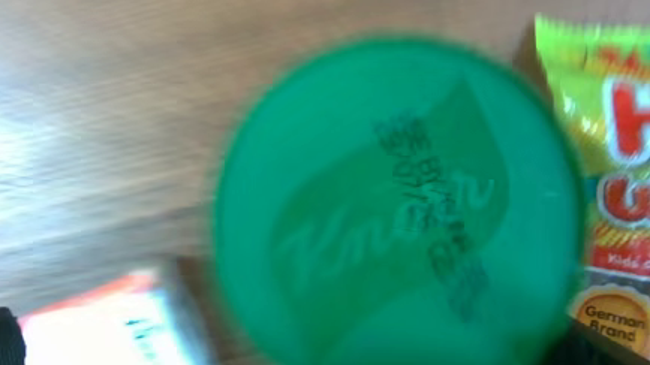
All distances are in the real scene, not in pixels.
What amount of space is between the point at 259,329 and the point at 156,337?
0.07 metres

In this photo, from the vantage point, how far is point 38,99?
0.526 feet

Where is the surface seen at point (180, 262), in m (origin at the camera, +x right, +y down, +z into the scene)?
(-0.050, 0.028, 0.166)

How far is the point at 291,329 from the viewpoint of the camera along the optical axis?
80mm

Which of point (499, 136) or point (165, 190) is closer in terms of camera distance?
point (499, 136)

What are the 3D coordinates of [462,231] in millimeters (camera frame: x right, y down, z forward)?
(22, 8, 82)

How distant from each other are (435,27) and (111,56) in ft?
0.37

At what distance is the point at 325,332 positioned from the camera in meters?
0.08

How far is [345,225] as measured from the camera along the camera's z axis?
8.1 centimetres

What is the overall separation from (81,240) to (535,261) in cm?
14.3

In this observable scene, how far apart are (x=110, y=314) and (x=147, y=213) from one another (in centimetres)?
4.0

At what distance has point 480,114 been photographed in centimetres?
8.3

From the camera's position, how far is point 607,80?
0.16 m

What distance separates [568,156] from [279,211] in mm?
49

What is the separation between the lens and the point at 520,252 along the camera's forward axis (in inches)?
3.23

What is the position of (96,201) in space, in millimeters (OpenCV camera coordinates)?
(-80, 7, 163)

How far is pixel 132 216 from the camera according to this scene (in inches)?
6.45

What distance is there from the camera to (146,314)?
137 millimetres

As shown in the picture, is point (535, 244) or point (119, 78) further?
point (119, 78)

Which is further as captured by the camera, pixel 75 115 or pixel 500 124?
pixel 75 115

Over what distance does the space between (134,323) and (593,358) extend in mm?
113
